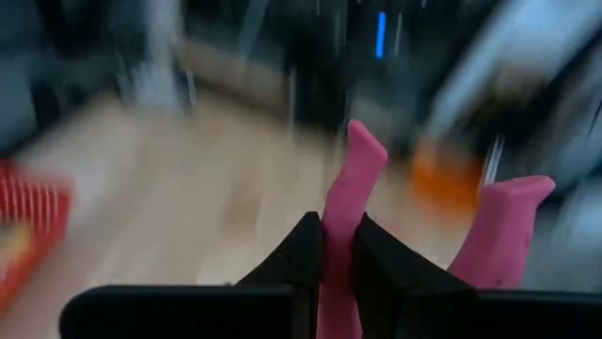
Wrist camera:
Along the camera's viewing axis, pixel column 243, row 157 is 480 mm out.
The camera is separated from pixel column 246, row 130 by 535 mm.
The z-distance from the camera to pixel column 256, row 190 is 438 mm.
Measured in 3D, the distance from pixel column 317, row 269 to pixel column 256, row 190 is 378 mm.
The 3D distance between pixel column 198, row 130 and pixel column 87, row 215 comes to 210 mm.
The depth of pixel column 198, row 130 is 490 mm.
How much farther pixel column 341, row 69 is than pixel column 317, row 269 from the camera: 539 mm.
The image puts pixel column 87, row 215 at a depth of 326 mm.
